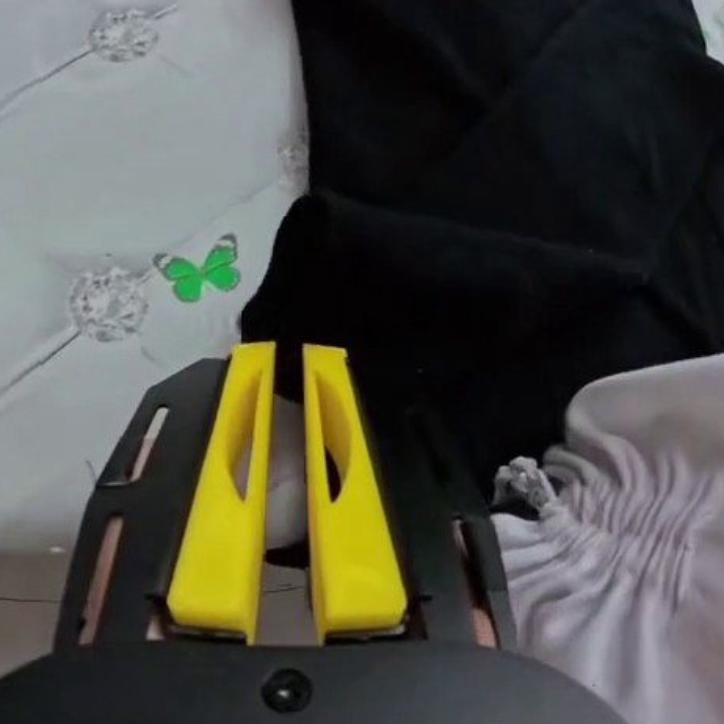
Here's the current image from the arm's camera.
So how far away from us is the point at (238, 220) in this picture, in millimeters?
292 millimeters

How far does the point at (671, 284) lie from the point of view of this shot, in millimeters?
464 millimeters

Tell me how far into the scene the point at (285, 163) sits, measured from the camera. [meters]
0.302 meters

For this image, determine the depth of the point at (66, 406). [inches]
9.8 inches

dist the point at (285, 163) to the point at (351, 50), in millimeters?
114 millimeters

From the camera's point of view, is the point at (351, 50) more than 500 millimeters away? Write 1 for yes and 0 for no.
0

